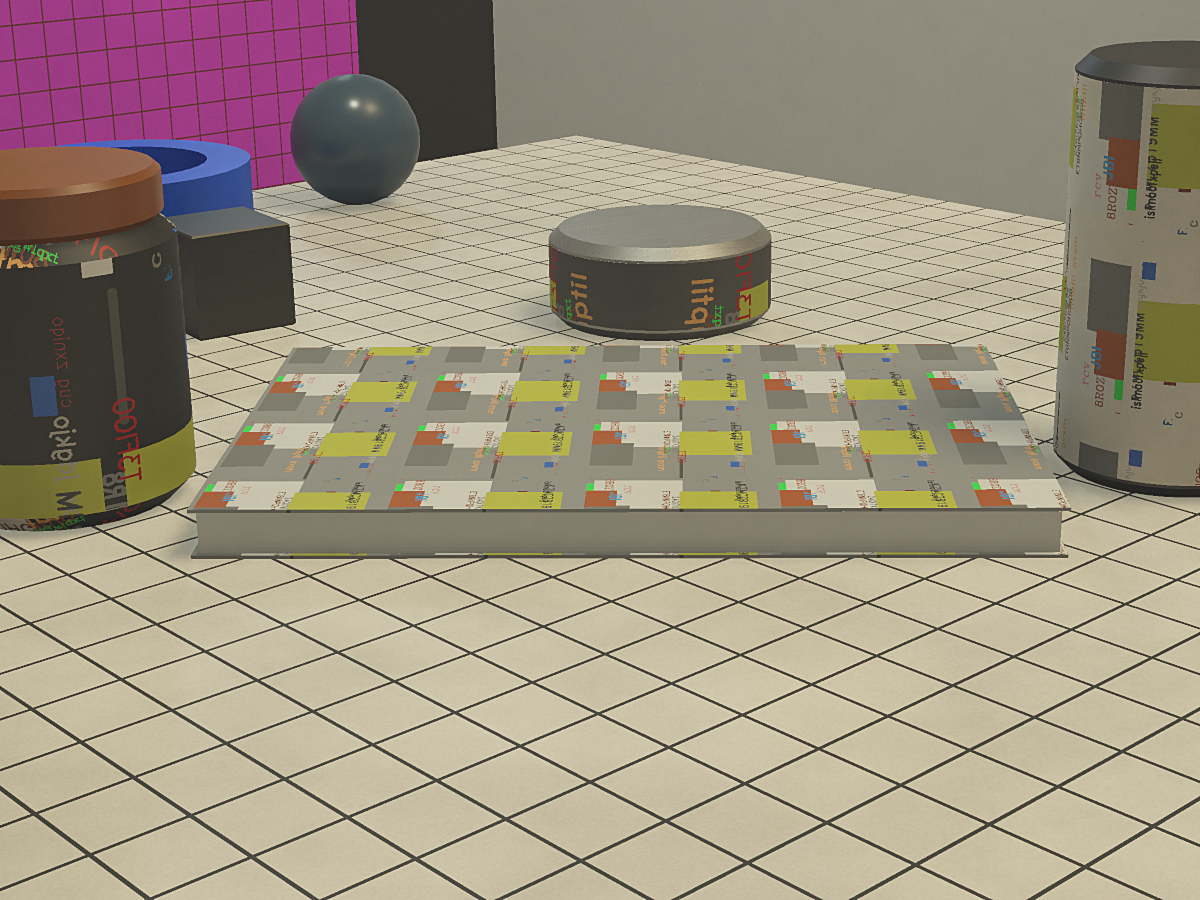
Depth to the can @ (x=660, y=272), please. A rough figure will do. Spell it out.
Answer: seven hundred thirty-seven millimetres
What is the depth value of the ball @ (x=354, y=139)? A rough figure will do. Spell it out.
Answer: nine hundred fifty-four millimetres
Where along the depth axis is the point at (x=342, y=496), counting from the camera? A rough figure will do. Spell it out.
Answer: five hundred fifty-three millimetres
